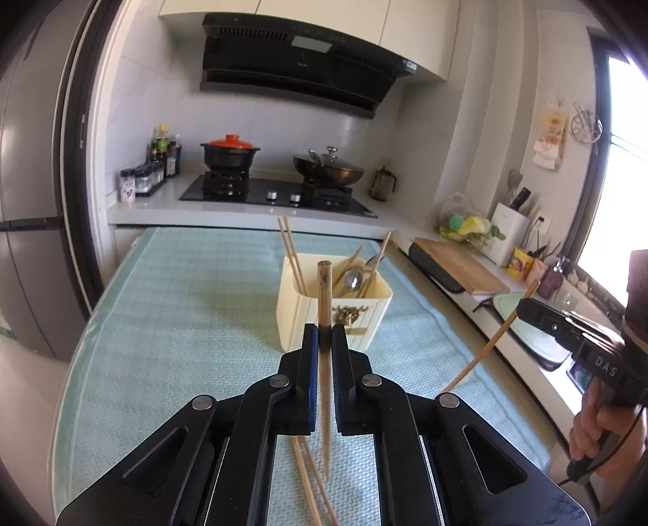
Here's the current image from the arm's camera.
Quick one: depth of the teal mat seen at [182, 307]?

About 415 millimeters from the camera.

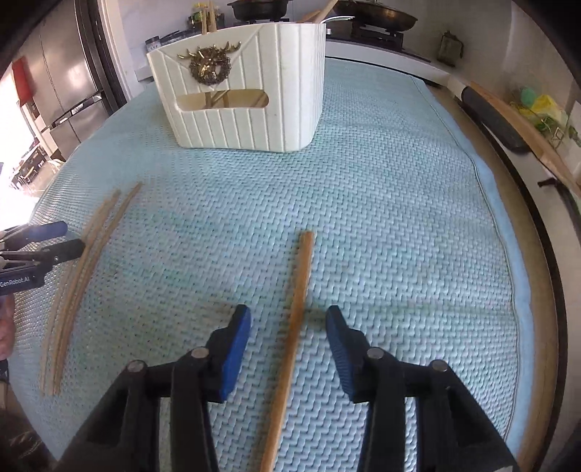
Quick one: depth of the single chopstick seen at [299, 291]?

About 134 millimeters from the camera.

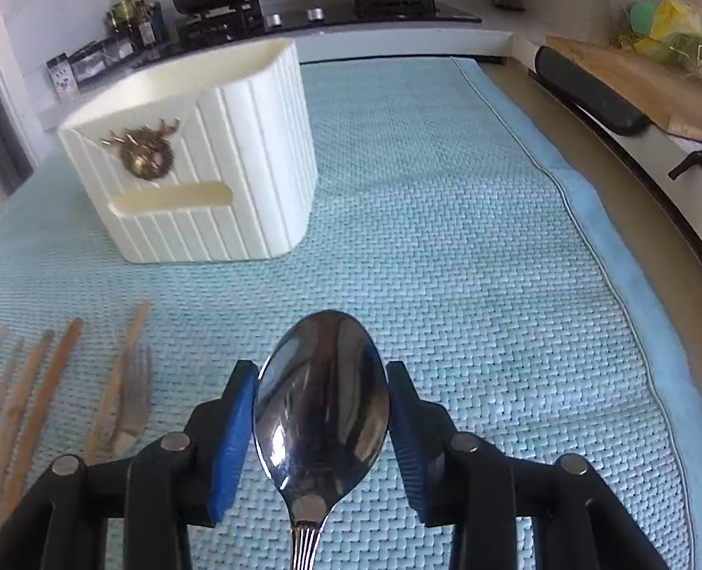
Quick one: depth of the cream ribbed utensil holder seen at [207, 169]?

About 200 millimeters from the camera.

